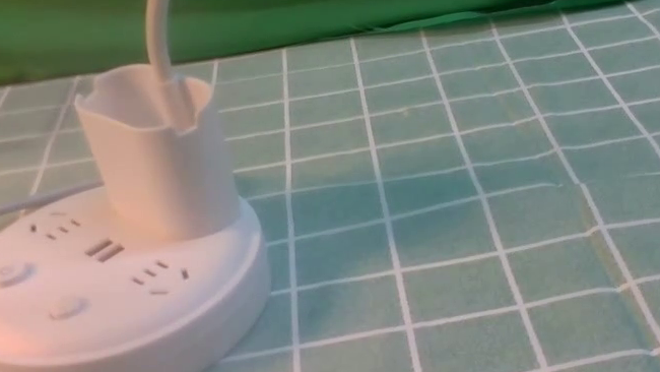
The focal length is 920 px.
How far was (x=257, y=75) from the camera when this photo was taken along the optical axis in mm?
613

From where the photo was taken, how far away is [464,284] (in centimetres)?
39.7

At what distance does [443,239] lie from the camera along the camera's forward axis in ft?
1.397

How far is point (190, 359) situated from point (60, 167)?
0.219 meters

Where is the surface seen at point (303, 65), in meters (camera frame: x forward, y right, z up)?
(0.614, -0.017, 0.079)

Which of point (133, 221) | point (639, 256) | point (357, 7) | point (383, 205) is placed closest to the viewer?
point (639, 256)

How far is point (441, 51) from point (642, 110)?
151 mm

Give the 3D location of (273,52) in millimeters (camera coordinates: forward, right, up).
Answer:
(641, -38, 92)

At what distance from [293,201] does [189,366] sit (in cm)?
12.7

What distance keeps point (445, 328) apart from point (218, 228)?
0.109 meters

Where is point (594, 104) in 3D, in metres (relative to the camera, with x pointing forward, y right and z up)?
(0.507, 0.148, 0.046)

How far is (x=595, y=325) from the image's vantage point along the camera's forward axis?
0.359 meters

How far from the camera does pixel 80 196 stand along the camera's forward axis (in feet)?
1.492

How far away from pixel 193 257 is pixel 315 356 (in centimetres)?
6.7

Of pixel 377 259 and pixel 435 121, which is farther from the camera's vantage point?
pixel 435 121

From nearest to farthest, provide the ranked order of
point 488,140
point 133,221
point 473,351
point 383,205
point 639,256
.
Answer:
point 473,351, point 639,256, point 133,221, point 383,205, point 488,140

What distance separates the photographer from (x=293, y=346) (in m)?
0.383

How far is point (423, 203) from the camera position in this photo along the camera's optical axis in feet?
1.488

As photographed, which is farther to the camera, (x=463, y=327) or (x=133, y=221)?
(x=133, y=221)

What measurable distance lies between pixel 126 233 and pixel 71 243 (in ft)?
0.079

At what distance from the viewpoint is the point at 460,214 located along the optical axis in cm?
44.1

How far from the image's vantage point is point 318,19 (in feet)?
2.113

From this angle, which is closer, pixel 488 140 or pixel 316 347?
pixel 316 347
